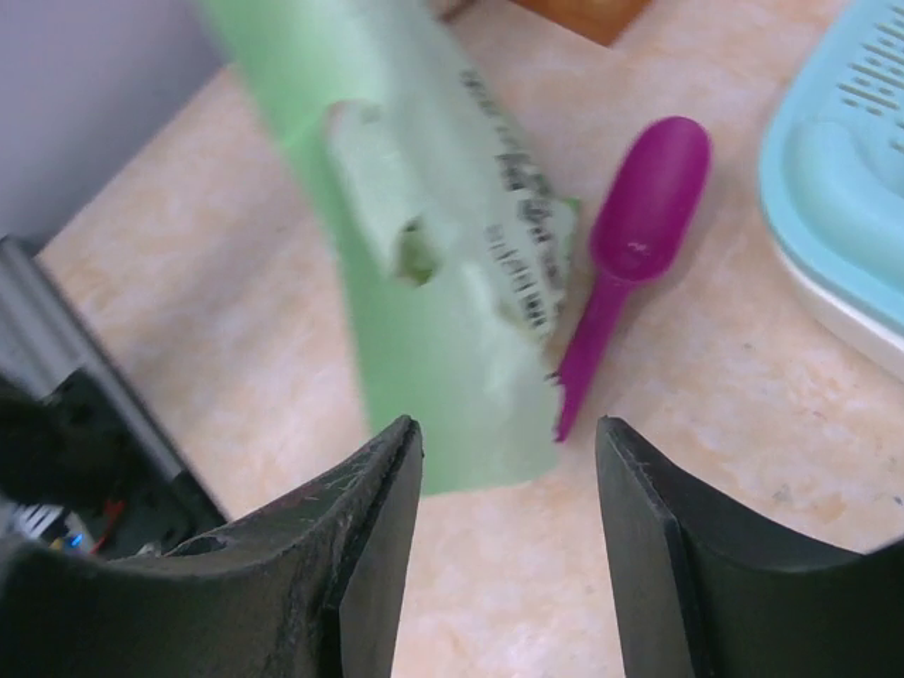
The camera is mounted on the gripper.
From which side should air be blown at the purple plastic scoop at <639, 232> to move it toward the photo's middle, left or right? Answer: right
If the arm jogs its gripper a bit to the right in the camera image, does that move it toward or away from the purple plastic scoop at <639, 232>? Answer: toward
